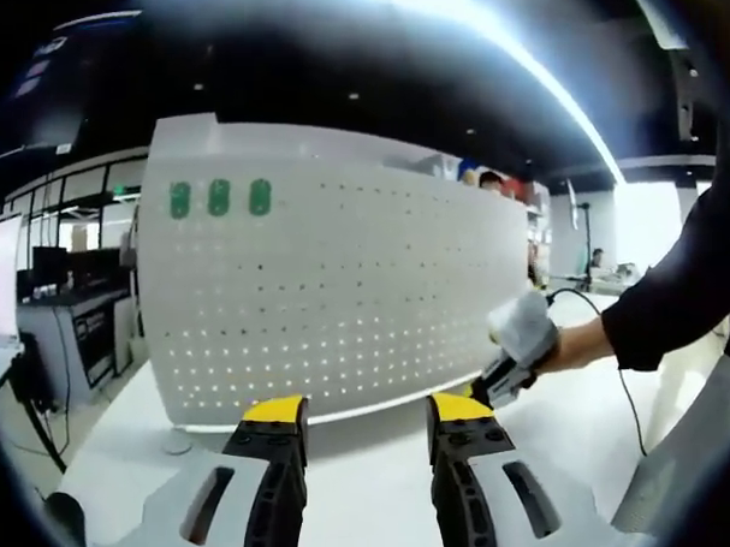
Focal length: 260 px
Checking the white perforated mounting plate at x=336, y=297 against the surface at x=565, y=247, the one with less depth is the white perforated mounting plate at x=336, y=297.
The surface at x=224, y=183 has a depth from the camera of 259mm.
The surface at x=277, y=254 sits 294mm from the camera.
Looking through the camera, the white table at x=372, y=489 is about 200mm away.
